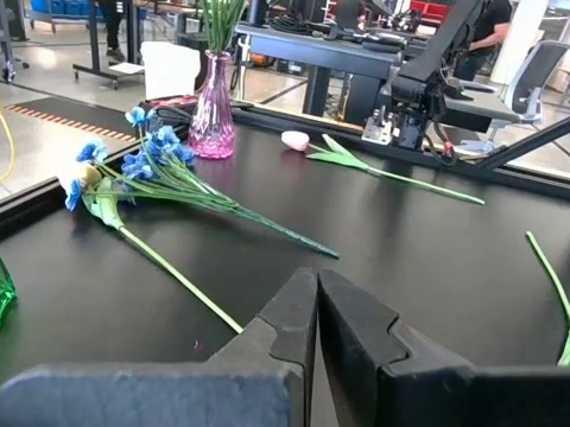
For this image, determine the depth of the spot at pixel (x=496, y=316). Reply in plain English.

Somewhere near 13.6 inches.

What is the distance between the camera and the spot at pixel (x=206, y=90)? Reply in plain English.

It's 21.0 inches away.

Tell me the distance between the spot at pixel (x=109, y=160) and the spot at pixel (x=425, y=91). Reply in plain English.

Approximately 19.7 inches.

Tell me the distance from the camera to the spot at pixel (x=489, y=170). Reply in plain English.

Close to 26.6 inches.

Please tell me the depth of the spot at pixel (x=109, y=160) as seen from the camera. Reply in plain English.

18.4 inches.

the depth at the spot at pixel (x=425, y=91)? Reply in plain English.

It's 25.3 inches away.

